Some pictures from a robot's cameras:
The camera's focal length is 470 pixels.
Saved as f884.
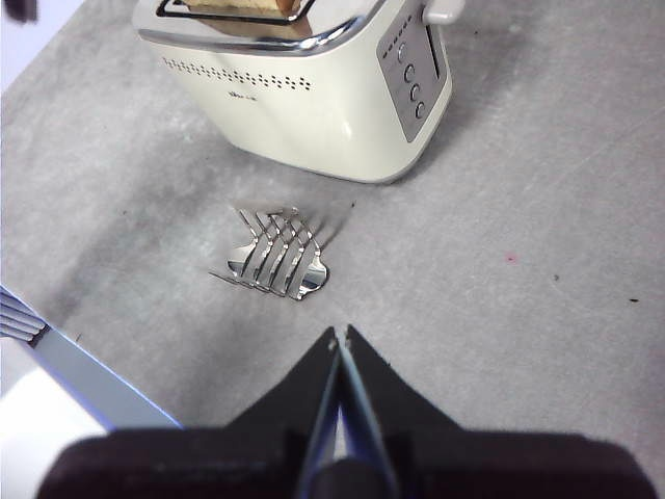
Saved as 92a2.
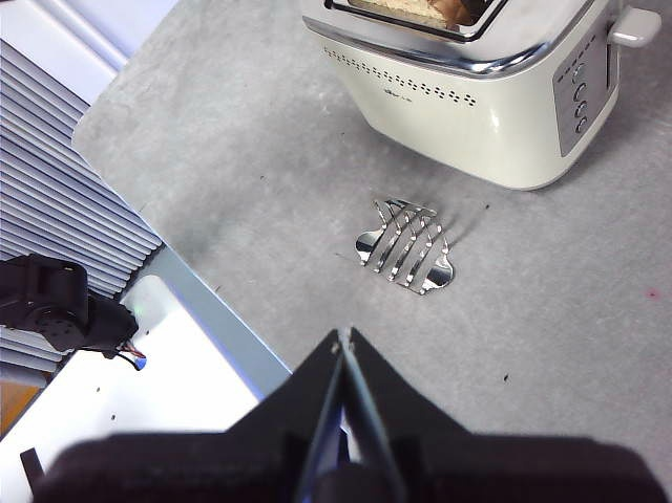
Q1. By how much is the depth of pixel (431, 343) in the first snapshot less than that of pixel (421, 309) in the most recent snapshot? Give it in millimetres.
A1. 82 millimeters.

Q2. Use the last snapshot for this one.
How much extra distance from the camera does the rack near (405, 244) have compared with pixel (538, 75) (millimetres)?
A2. 178 millimeters.

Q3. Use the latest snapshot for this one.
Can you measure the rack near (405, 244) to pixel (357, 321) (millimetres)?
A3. 93 millimeters.

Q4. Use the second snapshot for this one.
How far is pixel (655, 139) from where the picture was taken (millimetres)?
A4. 423 millimeters.

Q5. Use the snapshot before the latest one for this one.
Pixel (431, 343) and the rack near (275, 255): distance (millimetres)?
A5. 181 millimeters.

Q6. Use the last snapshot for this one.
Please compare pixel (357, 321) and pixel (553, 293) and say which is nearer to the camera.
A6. Pixel (553, 293).

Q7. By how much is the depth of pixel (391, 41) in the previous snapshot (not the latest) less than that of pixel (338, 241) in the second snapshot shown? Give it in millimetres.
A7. 190 millimeters.

